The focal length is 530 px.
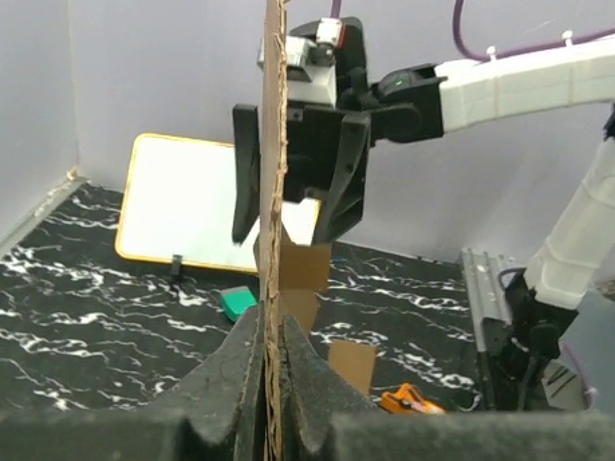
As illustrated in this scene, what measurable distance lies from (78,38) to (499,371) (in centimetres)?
84.0

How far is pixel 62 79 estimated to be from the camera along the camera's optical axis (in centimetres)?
88.5

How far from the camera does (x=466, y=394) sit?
685mm

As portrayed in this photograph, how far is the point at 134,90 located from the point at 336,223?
60.3cm

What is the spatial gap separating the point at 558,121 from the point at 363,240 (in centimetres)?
35.9

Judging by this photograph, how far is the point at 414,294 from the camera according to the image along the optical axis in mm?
846

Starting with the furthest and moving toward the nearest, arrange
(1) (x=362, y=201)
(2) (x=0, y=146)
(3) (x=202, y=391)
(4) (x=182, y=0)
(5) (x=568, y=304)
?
(4) (x=182, y=0), (2) (x=0, y=146), (5) (x=568, y=304), (1) (x=362, y=201), (3) (x=202, y=391)

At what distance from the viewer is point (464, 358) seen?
29.19 inches

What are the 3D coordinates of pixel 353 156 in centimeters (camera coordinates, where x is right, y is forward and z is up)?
(3.8, 44.6, 6.2)

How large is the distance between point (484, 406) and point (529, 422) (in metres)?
0.705

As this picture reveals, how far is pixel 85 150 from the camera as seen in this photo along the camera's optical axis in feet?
3.226

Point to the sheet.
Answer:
[275,133]

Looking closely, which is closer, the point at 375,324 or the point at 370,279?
the point at 375,324

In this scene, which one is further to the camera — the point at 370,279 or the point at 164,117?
the point at 164,117

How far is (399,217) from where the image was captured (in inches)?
37.21

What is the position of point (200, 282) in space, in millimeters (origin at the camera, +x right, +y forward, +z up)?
(-161, 779, -78)

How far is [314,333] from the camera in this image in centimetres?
73.0

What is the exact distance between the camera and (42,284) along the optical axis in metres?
0.714
